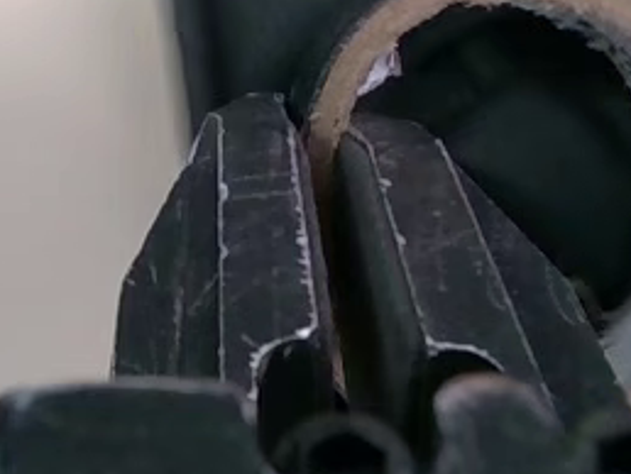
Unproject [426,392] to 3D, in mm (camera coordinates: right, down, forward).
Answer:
(7, 10, 64)

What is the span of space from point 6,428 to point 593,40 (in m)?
0.083

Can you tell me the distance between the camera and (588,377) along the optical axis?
0.212 feet

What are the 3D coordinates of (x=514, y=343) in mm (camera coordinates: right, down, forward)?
(13, 7, 66)

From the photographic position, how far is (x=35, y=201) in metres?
0.144

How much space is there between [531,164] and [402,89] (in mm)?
18

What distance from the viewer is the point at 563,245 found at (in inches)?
4.57

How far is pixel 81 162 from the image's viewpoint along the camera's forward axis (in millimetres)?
142

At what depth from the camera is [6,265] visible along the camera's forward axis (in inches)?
5.74

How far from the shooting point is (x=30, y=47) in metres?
0.143

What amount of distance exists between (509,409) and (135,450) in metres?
0.021

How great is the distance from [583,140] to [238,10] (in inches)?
1.70

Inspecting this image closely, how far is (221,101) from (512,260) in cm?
5.1

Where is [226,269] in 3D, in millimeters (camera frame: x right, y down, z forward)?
(-6, 2, 70)

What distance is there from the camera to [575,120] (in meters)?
0.115

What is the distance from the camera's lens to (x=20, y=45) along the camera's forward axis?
143 millimetres

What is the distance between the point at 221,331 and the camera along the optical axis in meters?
0.064
